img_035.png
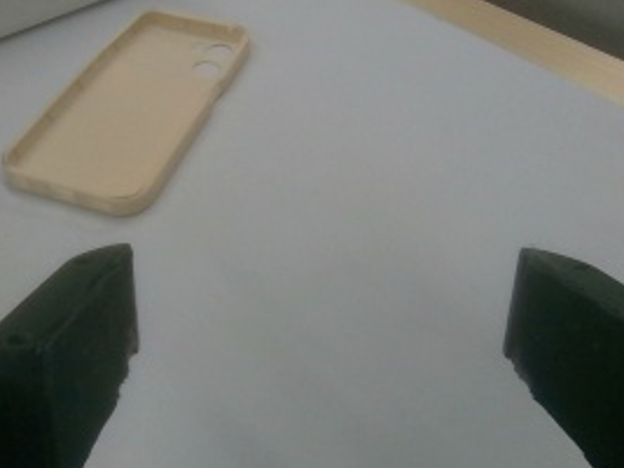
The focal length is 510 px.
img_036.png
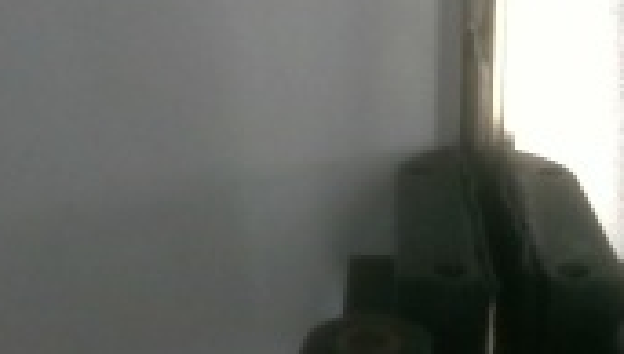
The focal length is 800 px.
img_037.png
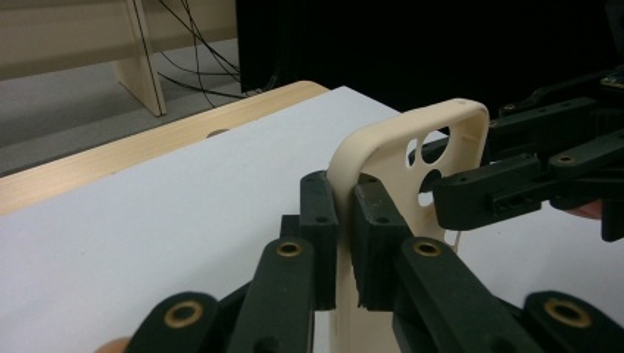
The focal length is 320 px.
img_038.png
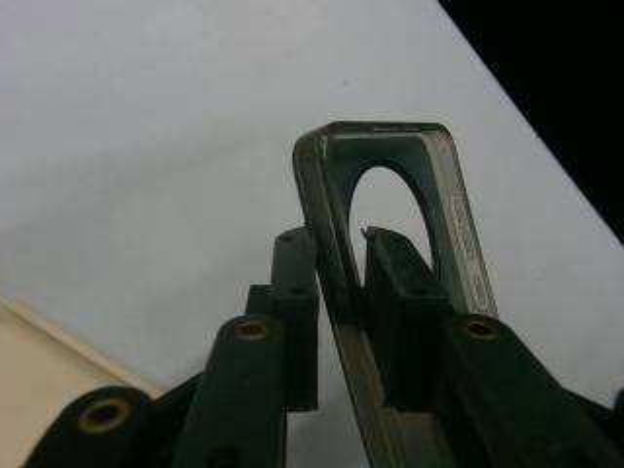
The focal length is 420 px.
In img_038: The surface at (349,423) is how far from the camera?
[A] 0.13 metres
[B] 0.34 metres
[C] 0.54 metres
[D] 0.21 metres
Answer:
D
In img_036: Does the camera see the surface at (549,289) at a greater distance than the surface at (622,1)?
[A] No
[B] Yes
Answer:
A
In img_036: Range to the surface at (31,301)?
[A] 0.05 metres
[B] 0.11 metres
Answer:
B
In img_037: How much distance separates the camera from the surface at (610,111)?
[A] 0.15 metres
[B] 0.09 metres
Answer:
A
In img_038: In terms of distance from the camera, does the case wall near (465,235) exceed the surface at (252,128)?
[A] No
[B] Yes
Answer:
A
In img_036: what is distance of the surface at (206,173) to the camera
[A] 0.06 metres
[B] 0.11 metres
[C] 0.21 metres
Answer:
B
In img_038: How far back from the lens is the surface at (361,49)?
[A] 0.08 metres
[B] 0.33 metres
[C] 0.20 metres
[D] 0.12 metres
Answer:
B
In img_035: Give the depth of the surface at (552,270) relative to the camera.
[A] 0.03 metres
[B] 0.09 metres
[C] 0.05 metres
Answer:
B
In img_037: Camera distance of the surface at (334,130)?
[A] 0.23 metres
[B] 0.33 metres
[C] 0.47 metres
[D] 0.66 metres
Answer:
C
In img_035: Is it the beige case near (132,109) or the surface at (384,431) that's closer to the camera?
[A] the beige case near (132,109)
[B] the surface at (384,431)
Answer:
B
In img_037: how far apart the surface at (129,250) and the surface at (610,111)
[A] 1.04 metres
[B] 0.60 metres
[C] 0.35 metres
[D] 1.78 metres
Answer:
C
